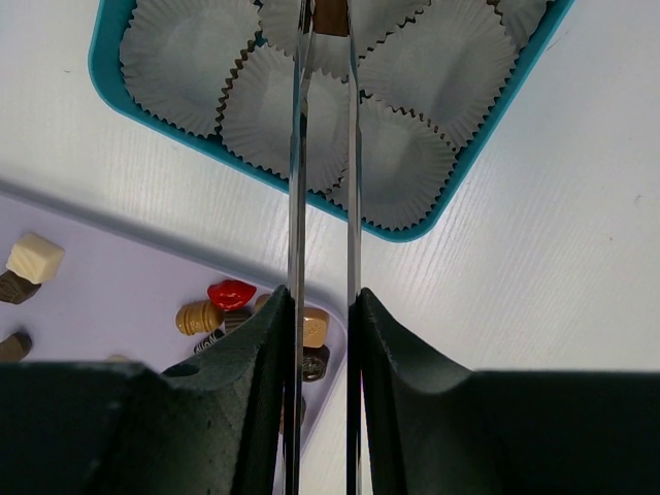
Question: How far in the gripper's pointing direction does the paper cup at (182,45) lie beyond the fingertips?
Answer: 149 mm

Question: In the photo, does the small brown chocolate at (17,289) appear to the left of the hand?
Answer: yes

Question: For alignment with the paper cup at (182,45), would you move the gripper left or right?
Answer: left

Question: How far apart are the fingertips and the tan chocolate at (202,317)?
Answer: 158 mm

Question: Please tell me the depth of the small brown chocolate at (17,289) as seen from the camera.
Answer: 275 mm

